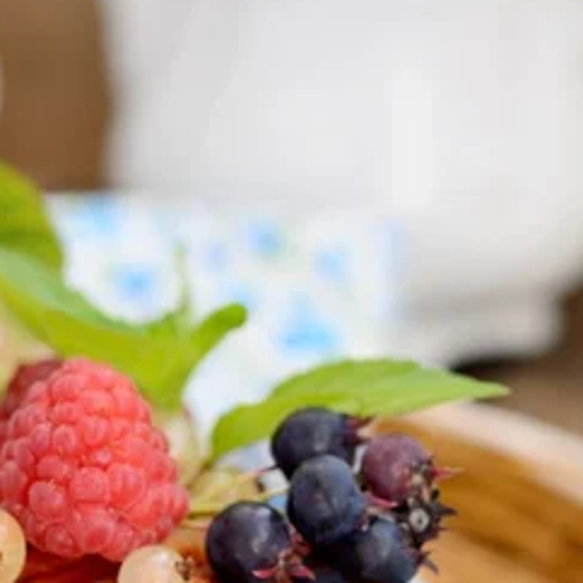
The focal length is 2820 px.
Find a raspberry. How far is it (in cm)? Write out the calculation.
Pixel: (87, 466)
Endpoints: (49, 377), (128, 552)
Span in the image = √((128 - 49)² + (552 - 377)²) = 192 px
Actual span ≈ 2.2 cm
Distance from the camera = focal length × actual span / span in the image = 2820 × 2.2 / 192 = 32.3 cm
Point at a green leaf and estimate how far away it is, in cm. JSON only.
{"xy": [85, 321], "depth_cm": 33.8}
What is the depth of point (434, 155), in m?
0.501
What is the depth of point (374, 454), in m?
0.323
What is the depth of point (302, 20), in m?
0.495
